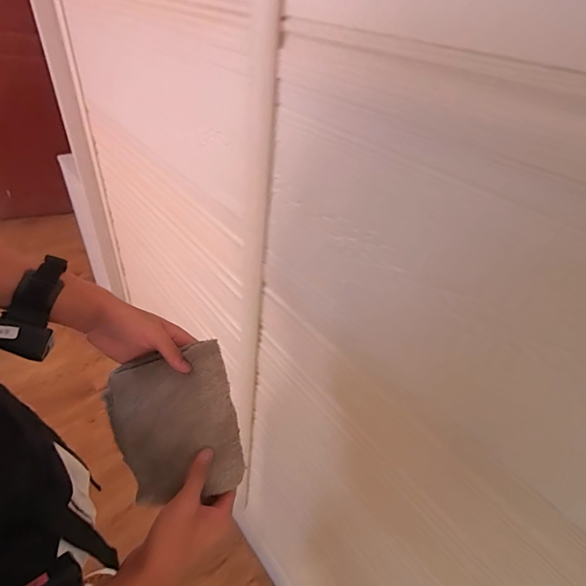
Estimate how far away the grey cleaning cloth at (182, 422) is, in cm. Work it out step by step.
Edge pixels: (183, 347), (219, 496)
True size ≈ 18.0 cm
Size in pixels = √((219 − 183)² + (496 − 347)²) = 153 px
Focal length ≈ 360 px
Depth = focal length × true size ÷ size in pixels = 360 × 18.0 ÷ 153 = 42.4 cm
